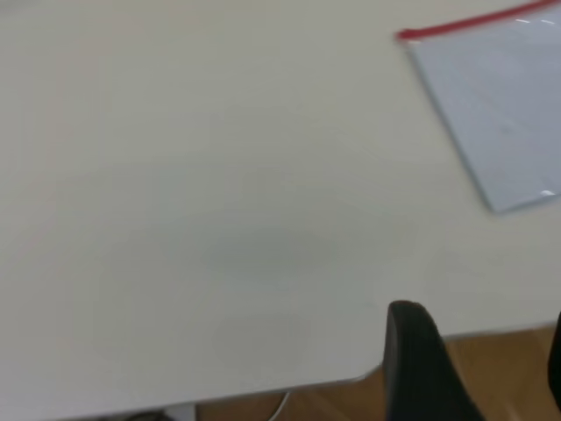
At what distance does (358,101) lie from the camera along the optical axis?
0.575 meters

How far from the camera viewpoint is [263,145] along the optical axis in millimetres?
551

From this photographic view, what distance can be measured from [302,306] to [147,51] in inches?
13.16

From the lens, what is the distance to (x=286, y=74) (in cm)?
58.9

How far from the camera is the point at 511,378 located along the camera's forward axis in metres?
1.218

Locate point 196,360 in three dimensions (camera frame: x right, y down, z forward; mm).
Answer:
(-77, 123, 461)

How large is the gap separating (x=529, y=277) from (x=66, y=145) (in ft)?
1.526

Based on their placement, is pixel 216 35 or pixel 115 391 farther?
pixel 216 35

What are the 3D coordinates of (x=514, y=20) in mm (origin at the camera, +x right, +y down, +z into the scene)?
(259, -224, 617)

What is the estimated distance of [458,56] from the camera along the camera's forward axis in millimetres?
595

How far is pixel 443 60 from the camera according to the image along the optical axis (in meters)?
0.593

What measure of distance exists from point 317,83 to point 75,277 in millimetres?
315

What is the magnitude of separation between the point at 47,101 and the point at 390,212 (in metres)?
0.373

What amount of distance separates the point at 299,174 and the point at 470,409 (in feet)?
1.511

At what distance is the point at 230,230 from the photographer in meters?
0.512

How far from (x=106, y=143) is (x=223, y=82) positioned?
13.9cm

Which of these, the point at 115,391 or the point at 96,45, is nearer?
the point at 115,391

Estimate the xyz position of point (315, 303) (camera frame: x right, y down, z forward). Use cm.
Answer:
(2.6, 7.9, 48.3)

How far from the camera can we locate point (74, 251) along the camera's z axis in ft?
1.631

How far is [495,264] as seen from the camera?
0.501 m
